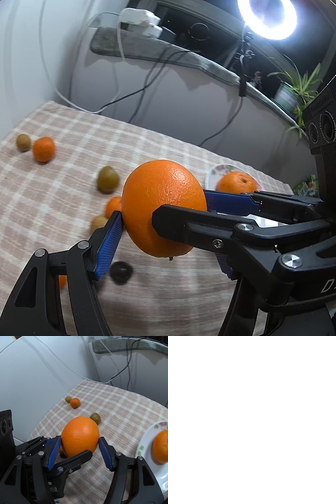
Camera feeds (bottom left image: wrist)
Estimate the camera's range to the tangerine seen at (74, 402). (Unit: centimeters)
28.6 cm
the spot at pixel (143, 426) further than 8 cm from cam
yes
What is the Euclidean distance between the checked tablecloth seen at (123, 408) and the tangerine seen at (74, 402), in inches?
6.8 in
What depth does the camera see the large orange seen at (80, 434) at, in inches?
4.3 in
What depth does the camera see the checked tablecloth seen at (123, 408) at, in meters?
0.225 m
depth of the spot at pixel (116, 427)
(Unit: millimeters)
203 mm
